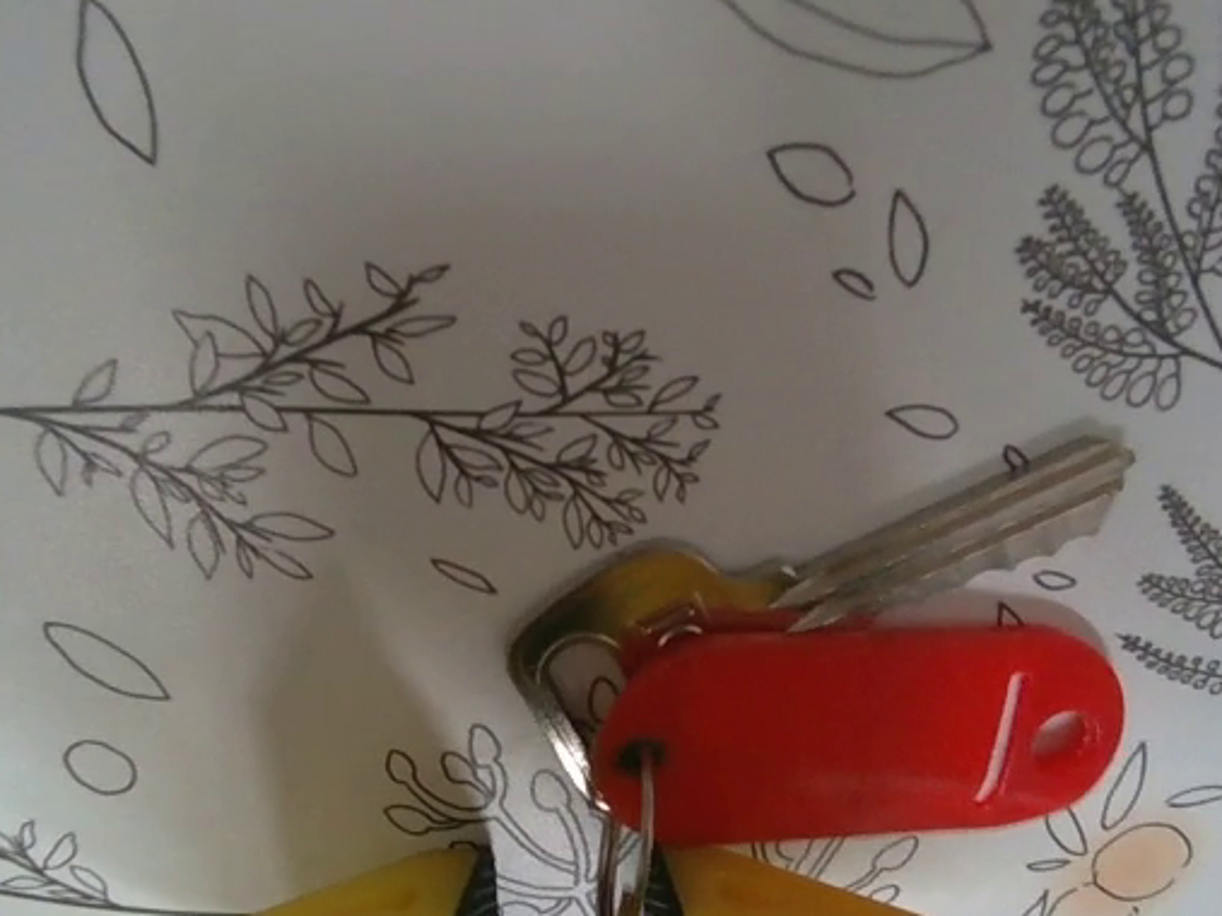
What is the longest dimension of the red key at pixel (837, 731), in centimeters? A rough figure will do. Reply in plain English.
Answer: The longest measurement of the red key at pixel (837, 731) is around 5 cm.
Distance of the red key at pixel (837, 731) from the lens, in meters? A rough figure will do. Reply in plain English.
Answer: The red key at pixel (837, 731) lies at roughly 0.08 m from the camera.
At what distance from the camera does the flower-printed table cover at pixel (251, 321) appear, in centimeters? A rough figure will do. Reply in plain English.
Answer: The flower-printed table cover at pixel (251, 321) lies at roughly 7 cm from the camera.
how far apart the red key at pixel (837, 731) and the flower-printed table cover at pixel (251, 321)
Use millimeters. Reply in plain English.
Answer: In the real scene, the red key at pixel (837, 731) and the flower-printed table cover at pixel (251, 321) are separated by 59 mm, point to point.
